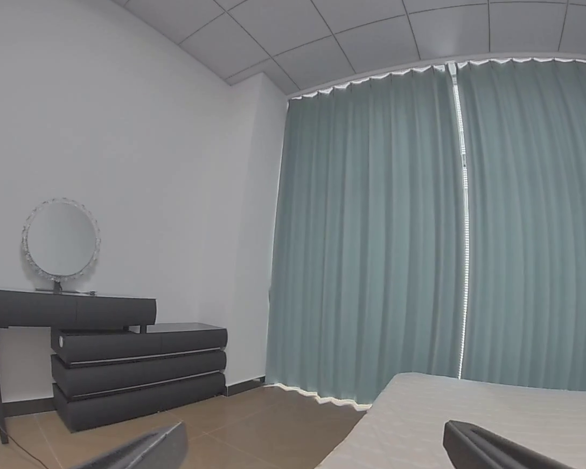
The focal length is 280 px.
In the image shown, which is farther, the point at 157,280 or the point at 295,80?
the point at 295,80

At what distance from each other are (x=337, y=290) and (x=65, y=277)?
6.354 feet

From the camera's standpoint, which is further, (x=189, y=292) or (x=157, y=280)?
(x=189, y=292)

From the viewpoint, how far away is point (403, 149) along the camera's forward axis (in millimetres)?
2179

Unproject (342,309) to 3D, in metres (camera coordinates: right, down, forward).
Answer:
(0.395, 0.590, 2.140)

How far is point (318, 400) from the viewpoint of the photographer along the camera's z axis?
203.8 cm

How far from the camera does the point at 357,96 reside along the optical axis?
2547 mm

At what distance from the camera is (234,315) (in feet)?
7.102

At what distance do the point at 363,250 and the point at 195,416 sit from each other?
1.722 meters

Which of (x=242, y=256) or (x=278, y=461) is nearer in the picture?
(x=278, y=461)

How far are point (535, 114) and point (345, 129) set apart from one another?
1.594 m

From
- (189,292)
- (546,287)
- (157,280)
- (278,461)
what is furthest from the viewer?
(189,292)

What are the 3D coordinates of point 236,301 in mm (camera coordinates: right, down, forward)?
(-460, 531, 2200)

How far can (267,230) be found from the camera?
2.594 meters

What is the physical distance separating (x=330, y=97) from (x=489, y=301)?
231.3cm

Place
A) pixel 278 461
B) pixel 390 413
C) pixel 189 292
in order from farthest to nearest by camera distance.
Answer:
1. pixel 189 292
2. pixel 278 461
3. pixel 390 413

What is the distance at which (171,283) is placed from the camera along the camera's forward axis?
2.153m

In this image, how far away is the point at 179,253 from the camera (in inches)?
88.62

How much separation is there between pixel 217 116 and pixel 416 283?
2350 mm

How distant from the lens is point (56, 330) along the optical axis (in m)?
1.217

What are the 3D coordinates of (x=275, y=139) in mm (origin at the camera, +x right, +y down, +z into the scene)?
(-176, -941, 2770)

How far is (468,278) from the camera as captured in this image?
1685 mm

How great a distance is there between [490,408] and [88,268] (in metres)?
2.363
